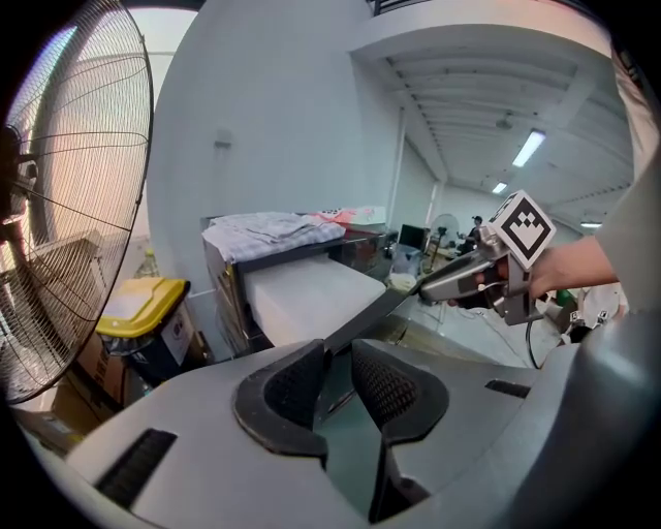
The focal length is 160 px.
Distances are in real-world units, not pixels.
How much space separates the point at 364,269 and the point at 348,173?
119.0cm

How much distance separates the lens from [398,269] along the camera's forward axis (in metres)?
1.68

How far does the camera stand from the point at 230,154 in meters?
0.62

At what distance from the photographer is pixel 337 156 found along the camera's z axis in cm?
111.5

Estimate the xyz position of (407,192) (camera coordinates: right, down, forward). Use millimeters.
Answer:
(1342, -1330, 2605)

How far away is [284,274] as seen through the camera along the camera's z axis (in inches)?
9.07

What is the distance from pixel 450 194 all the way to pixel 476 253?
568.9 centimetres

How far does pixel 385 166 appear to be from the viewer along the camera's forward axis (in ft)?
5.49

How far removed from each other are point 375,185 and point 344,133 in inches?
27.72

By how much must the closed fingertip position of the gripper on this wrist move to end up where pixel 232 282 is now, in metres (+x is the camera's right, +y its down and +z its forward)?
(-0.147, -0.028, 0.081)

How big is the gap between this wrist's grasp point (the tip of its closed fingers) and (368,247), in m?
0.31

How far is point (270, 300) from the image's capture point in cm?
17.5

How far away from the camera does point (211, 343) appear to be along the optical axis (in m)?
0.71

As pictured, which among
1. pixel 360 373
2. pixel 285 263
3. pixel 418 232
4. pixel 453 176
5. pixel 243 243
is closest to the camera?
pixel 360 373

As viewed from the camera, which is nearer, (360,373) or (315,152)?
(360,373)

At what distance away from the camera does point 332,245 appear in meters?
0.30

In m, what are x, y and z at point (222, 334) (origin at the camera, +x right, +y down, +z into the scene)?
(-0.641, 0.400, 0.737)

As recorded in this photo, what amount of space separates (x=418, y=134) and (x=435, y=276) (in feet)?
10.53

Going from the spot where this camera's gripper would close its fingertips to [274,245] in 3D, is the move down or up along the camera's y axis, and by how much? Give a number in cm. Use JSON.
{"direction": "up", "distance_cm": 7.9}

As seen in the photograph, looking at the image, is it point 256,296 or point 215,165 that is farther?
point 215,165

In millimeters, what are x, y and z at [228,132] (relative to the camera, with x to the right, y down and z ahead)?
(-541, -672, 564)

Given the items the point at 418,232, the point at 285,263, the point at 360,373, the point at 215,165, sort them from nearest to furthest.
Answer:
the point at 360,373, the point at 285,263, the point at 215,165, the point at 418,232

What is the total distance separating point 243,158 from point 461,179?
18.939 feet

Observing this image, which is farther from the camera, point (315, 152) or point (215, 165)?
point (315, 152)

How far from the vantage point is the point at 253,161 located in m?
0.72

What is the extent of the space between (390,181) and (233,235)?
2.16m

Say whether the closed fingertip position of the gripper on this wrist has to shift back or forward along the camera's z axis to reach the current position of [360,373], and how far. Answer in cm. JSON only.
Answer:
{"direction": "back", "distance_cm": 2.1}
